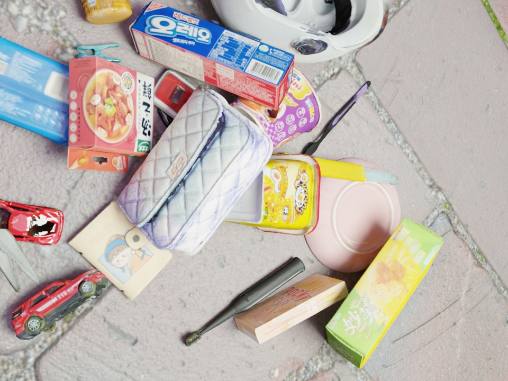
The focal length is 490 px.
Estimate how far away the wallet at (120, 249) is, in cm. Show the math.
Edges: (90, 221), (153, 279)
Real size ≈ 11.4 cm
Apparent size = sqrt((153 - 90)^2 + (279 - 221)^2) = 86 px
Distance from the camera = focal length * real size / apparent size = 490 * 11.4 / 86 = 65.0 cm
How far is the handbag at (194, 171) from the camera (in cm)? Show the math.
Edges: (244, 114), (148, 240)
Real size ≈ 19.7 cm
Apparent size = sqrt((244 - 148)^2 + (240 - 114)^2) = 158 px
Distance from the camera = focal length * real size / apparent size = 490 * 19.7 / 158 = 61.1 cm
